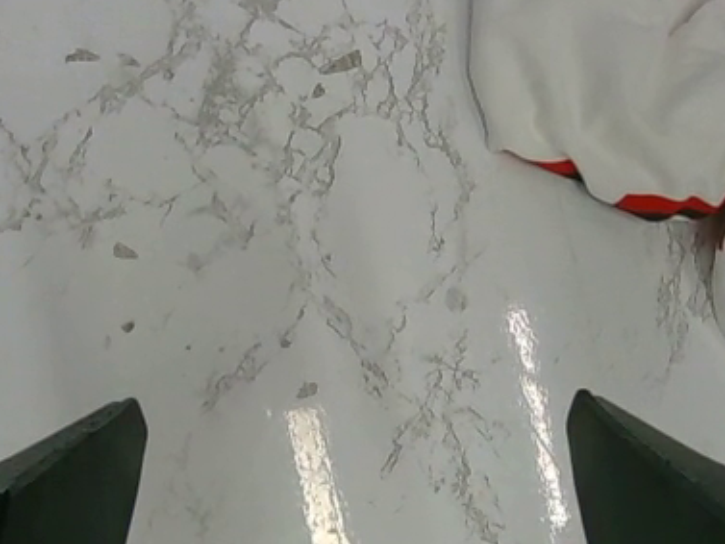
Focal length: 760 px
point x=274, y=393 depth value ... 34.7 centimetres
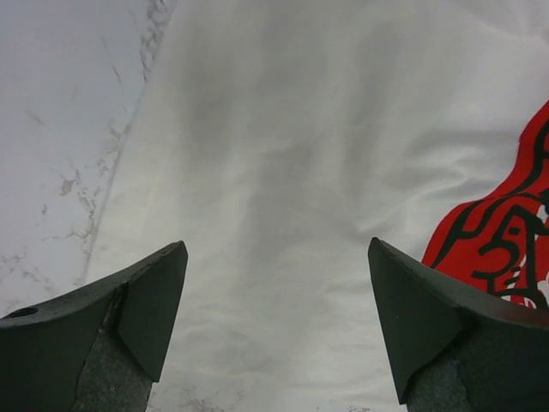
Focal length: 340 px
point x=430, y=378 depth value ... 8.9 centimetres
